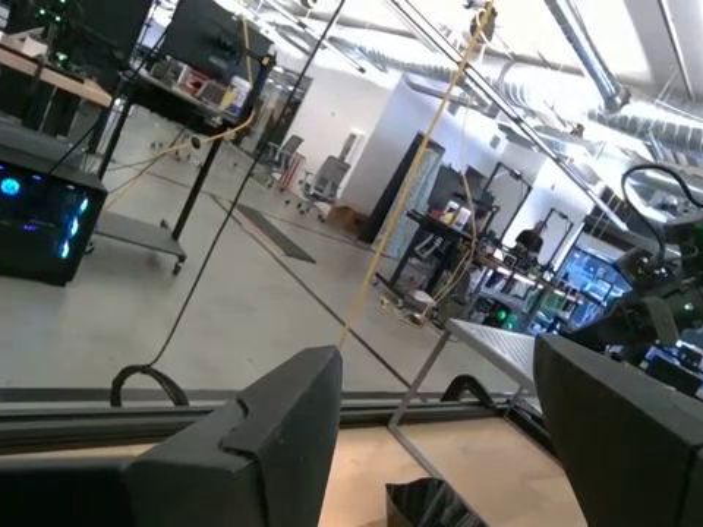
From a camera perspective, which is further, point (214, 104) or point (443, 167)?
point (443, 167)

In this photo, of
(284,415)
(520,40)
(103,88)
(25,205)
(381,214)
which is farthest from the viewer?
(381,214)

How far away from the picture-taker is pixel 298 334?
2.92 meters

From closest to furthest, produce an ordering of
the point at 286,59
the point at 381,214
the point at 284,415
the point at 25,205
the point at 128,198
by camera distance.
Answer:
the point at 284,415
the point at 25,205
the point at 128,198
the point at 286,59
the point at 381,214

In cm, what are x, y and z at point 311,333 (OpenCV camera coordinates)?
(-24.6, 43.9, 301.7)

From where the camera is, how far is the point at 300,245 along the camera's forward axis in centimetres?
495.1

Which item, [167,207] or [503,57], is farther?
[503,57]

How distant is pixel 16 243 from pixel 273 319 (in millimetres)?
1339

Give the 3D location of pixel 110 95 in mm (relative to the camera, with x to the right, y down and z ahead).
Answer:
(-1060, -742, 2185)

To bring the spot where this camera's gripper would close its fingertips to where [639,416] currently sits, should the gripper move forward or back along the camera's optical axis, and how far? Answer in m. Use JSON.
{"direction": "back", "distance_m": 0.044}

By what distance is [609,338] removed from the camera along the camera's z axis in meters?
0.55

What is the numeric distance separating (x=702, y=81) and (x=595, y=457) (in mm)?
4661

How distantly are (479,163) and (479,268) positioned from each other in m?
1.20

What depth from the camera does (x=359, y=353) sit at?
308.3 centimetres

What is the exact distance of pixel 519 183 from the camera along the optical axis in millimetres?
4892

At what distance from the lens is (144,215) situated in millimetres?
3212

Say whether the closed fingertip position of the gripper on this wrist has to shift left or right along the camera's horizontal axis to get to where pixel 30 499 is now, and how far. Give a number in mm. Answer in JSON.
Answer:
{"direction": "left", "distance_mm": 44}

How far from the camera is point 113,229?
2.65 meters

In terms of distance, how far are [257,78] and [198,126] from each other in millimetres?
432

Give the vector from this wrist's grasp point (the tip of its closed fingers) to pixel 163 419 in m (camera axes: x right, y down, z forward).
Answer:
(-0.163, 0.100, 0.267)

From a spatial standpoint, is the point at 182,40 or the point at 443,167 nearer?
the point at 182,40

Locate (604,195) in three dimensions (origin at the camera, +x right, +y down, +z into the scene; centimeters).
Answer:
(264.6, -71.3, 474.8)

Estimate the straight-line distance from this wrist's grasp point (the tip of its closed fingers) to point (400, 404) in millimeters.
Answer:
480

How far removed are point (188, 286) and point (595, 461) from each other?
9.549 ft

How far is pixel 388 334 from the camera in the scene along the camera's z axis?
3.74 m

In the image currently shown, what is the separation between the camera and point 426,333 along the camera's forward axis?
4.23 meters

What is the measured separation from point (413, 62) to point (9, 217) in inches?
168.24
